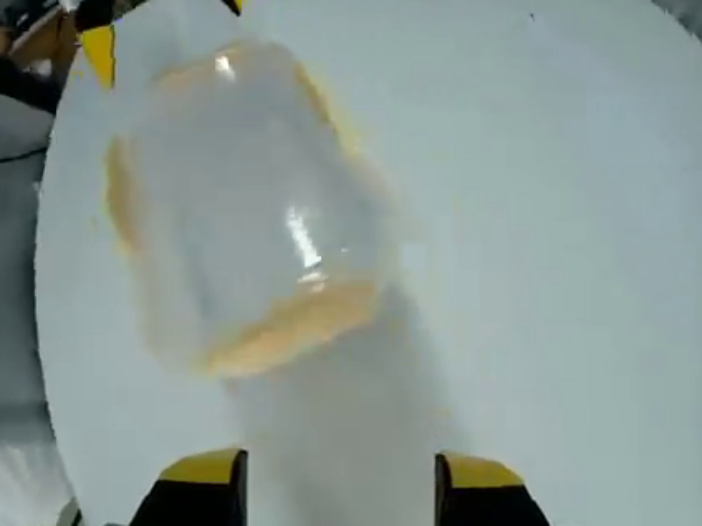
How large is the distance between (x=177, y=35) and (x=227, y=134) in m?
0.255

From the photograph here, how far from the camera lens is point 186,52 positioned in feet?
1.051

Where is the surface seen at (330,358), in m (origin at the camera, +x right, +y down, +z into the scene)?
(-0.011, 0.050, 0.180)

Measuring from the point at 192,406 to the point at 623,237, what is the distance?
301 mm

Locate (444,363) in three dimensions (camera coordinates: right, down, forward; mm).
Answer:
(49, 51, 174)

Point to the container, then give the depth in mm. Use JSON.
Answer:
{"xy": [240, 214], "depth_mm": 220}

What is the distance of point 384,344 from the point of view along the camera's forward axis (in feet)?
0.592

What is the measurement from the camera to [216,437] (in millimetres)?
168

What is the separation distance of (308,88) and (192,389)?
23.9 centimetres

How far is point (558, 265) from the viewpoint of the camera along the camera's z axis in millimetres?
188

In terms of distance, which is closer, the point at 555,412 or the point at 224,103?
the point at 555,412

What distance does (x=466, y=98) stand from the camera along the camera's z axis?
245mm

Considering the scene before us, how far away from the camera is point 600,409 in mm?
153

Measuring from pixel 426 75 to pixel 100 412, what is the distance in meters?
0.355

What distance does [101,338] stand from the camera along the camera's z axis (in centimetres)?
19.7

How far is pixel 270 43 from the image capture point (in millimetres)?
300

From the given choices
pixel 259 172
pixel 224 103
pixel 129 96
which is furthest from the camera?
pixel 129 96

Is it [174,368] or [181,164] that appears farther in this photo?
[181,164]
